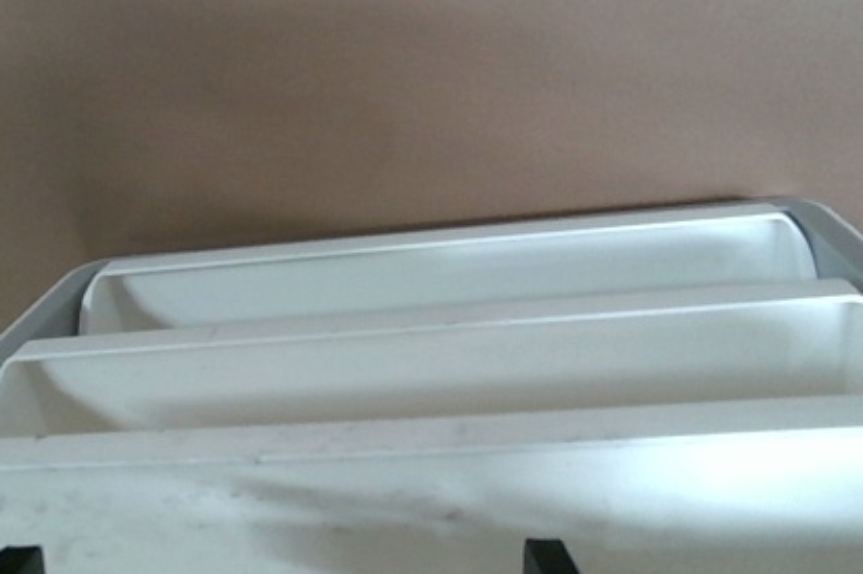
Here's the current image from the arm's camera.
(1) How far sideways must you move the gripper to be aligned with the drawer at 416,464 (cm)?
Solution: Right by 2.6 centimetres
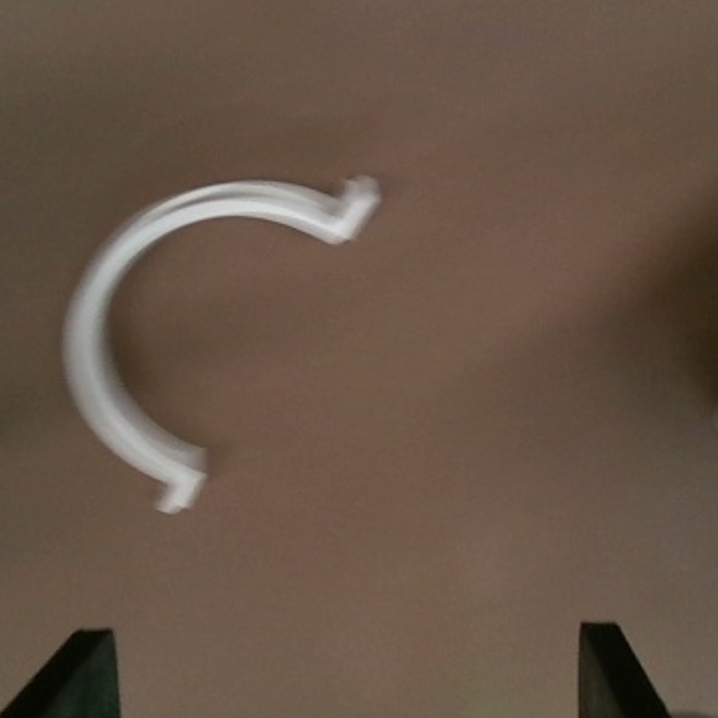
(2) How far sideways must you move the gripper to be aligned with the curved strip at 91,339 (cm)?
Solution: Left by 13.7 centimetres
